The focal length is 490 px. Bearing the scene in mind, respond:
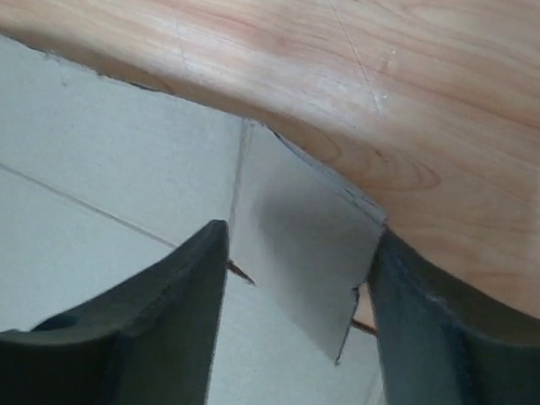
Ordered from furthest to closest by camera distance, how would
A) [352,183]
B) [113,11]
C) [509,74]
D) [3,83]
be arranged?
[3,83], [113,11], [352,183], [509,74]

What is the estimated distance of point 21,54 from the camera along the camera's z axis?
7.79 inches

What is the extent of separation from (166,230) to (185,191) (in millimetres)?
19

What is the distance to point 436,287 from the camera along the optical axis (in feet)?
0.312

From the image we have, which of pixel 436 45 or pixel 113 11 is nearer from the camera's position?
pixel 436 45

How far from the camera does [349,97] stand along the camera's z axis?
0.149m

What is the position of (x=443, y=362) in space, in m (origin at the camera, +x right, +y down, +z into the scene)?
(0.027, 0.024, 0.074)

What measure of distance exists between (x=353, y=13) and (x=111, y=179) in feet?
0.356

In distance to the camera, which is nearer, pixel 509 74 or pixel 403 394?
pixel 403 394

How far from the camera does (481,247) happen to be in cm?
14.4

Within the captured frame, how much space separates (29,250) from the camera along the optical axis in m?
0.219

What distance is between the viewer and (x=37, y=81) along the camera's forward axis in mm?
197

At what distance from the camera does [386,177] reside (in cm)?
15.1

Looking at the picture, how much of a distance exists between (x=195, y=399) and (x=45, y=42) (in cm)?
15.3

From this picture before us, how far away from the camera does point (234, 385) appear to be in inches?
7.72

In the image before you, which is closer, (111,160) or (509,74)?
(509,74)

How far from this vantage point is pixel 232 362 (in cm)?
19.4

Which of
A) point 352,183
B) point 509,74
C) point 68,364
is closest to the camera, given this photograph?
point 68,364

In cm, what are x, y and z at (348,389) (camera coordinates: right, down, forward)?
(2.8, 6.5, 17.4)

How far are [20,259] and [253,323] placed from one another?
0.112 metres

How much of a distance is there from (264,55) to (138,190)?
6.9 cm

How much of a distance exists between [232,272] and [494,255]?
0.090 metres

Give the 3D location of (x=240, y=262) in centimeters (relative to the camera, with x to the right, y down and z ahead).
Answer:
(-1.0, 2.1, 18.0)
